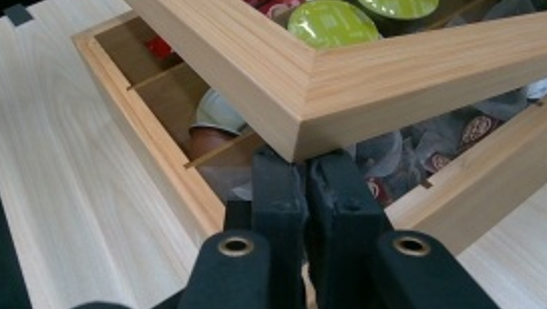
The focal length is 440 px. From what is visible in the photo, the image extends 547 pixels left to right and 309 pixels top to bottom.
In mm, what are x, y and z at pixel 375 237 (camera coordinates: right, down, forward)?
(17, 14, 76)

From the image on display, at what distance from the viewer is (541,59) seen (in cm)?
15.6

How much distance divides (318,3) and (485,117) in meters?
0.118

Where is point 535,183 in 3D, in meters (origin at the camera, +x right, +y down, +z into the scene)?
(0.140, 0.015, 0.237)

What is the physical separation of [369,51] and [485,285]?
15.2 centimetres

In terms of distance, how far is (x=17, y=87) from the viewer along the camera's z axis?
368 millimetres

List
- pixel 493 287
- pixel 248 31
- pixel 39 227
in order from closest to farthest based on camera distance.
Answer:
1. pixel 248 31
2. pixel 493 287
3. pixel 39 227

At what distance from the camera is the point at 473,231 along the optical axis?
220 mm

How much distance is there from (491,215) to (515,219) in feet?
0.099

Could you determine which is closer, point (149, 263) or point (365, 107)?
point (365, 107)

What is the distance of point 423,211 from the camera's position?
163 mm

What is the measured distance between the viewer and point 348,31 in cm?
25.3

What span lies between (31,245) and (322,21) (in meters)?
0.221

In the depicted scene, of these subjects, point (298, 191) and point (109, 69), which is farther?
point (109, 69)

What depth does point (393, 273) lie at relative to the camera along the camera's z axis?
65 mm

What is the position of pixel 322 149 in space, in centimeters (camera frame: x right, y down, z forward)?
(1.1, -0.1, 9.6)

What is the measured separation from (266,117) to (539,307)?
0.617 feet

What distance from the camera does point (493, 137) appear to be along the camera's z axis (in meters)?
0.182

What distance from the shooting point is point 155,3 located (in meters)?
0.146

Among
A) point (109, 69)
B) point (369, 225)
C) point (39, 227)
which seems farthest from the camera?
point (39, 227)

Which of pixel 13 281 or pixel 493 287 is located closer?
pixel 493 287

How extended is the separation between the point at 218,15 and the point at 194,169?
7.2 cm

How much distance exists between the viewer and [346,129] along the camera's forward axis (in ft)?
0.316
